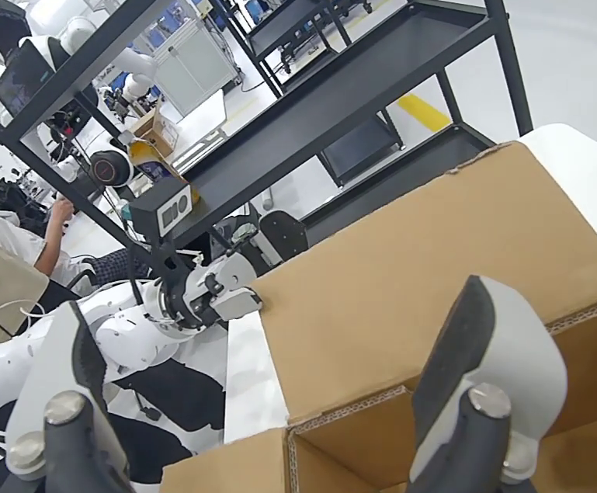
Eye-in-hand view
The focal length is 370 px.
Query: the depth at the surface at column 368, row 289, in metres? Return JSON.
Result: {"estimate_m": 0.27}
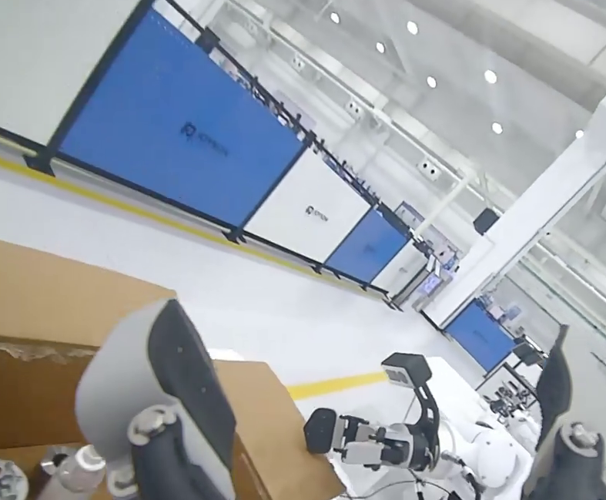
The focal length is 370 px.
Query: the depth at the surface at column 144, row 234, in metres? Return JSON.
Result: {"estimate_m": 2.54}
